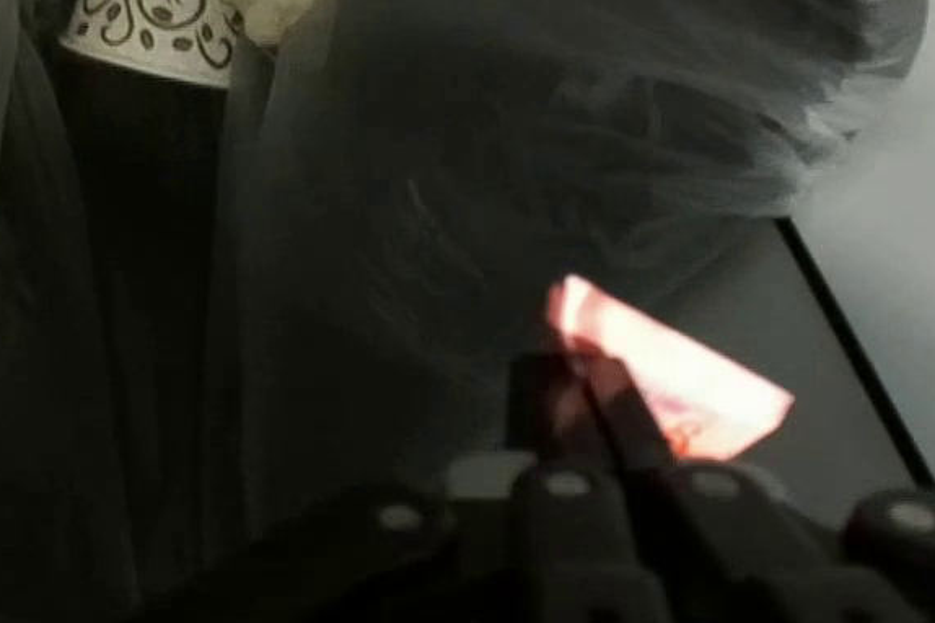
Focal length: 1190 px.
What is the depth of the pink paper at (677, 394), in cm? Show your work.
Physical size: about 3.5 cm
Opposite edges: (547, 323), (762, 440)
Size in the image = sqrt((762 - 547)^2 + (440 - 323)^2) = 245 px
Distance = focal length * physical size / size in the image = 1190 * 3.5 / 245 = 17.0 cm
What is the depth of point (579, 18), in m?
0.392
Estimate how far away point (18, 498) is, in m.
0.459
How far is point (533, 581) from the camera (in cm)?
10.4
